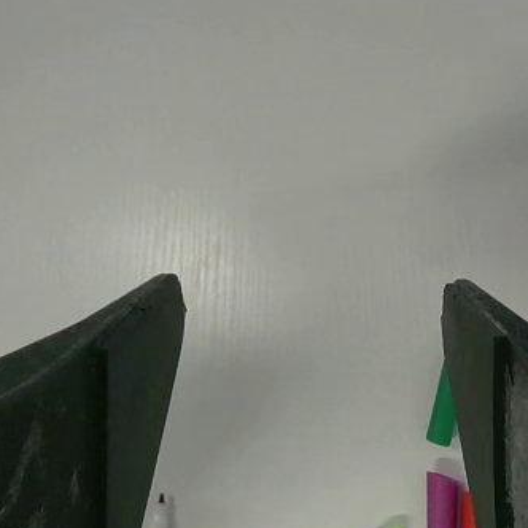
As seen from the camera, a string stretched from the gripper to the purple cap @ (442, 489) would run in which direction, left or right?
Right.
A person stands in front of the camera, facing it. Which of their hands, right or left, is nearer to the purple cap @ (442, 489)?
Left.
